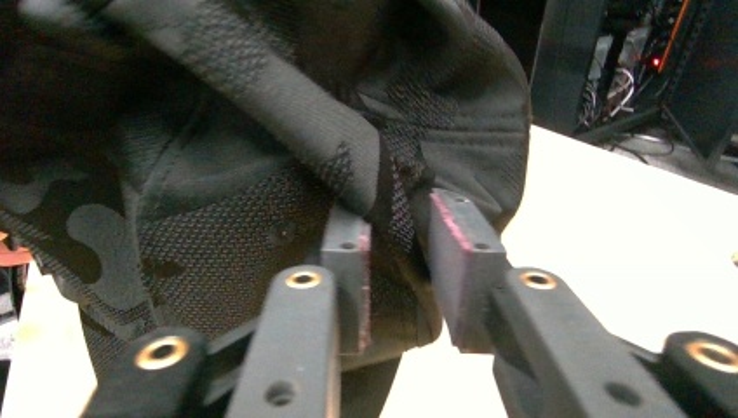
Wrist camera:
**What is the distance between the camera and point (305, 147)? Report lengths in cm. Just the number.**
10.4

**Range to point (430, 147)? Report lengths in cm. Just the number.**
13.4

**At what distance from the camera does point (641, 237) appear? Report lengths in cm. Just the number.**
33.5

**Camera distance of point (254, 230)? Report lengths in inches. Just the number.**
4.6

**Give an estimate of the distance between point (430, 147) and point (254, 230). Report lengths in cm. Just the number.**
6.7

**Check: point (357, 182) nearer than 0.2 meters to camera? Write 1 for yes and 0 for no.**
1

